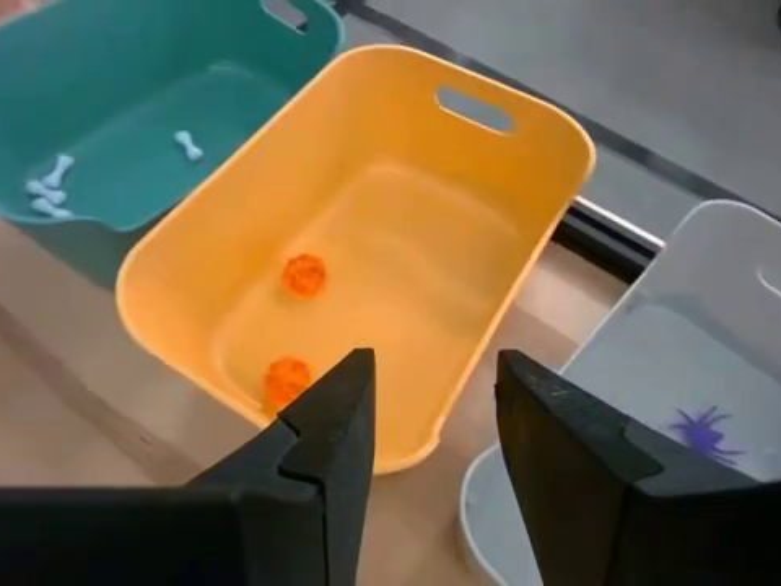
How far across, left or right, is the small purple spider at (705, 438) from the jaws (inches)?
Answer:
Right 5.6 in
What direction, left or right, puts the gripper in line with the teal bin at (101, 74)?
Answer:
Left
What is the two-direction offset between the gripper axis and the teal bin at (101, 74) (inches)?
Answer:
Left 7.8 in, up 2.6 in
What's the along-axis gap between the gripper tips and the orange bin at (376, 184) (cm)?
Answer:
23.5 cm
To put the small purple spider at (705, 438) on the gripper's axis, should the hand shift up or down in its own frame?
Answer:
Down
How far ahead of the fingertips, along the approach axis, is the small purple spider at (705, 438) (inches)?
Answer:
4.7 in
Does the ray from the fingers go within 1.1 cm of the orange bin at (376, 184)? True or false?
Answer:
False
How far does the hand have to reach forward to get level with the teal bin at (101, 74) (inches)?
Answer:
10.5 in
